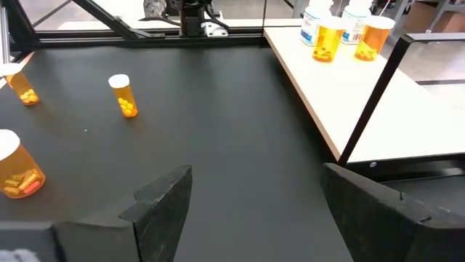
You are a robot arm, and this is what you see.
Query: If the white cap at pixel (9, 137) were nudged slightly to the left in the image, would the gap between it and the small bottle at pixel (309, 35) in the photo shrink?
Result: no
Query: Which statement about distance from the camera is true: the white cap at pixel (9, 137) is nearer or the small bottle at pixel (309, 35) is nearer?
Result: the white cap is nearer
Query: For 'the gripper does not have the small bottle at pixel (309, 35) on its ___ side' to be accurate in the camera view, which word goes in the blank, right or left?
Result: left
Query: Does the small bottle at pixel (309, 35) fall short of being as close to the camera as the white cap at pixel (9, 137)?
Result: yes
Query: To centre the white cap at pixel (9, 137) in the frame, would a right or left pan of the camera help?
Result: left
